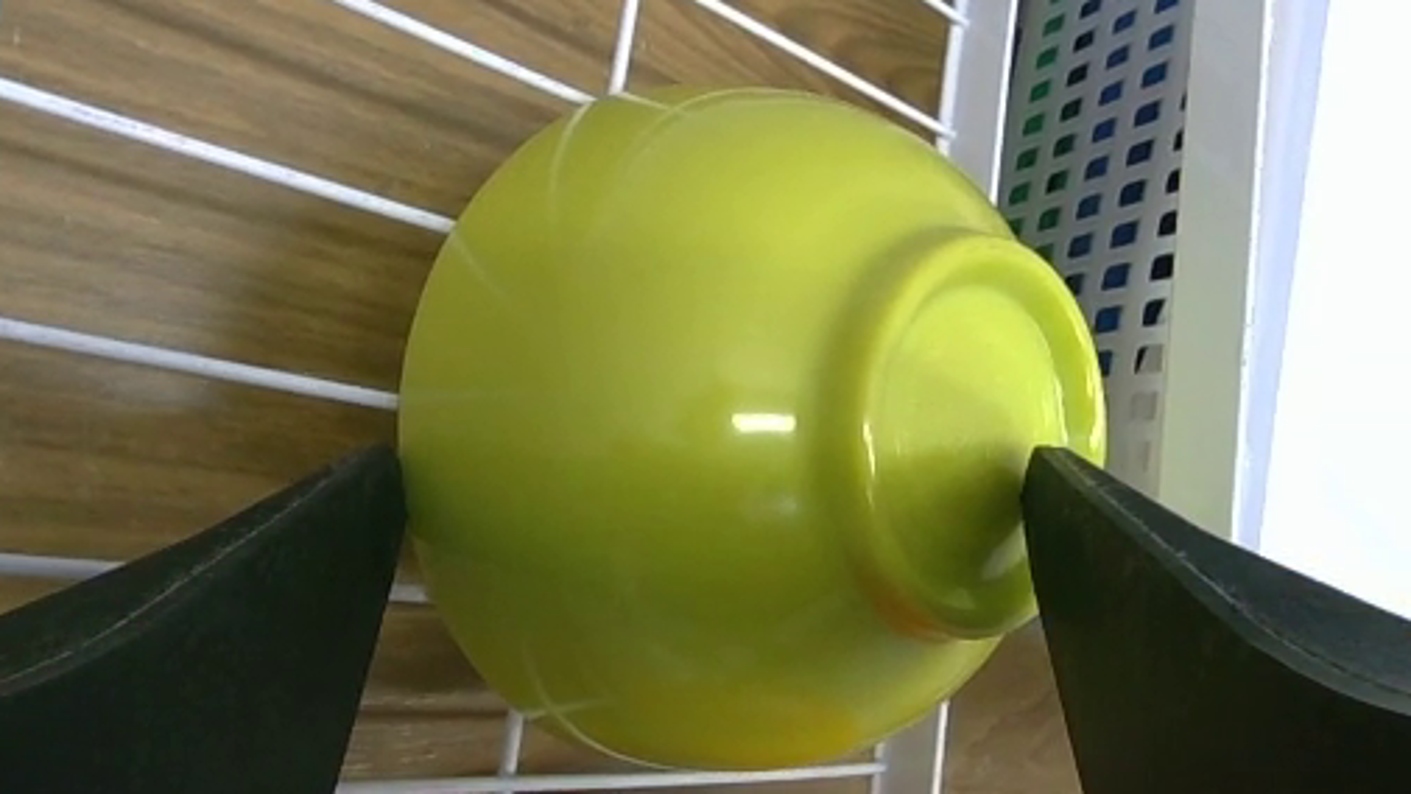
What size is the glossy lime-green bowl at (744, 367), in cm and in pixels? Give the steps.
True size: about 9.3 cm
Edge pixels: (598, 748), (874, 118)
Apparent size = sqrt((874 - 598)^2 + (748 - 118)^2) = 688 px
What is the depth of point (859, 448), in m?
0.126
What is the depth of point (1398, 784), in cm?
6.3
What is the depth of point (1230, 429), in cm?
18.2
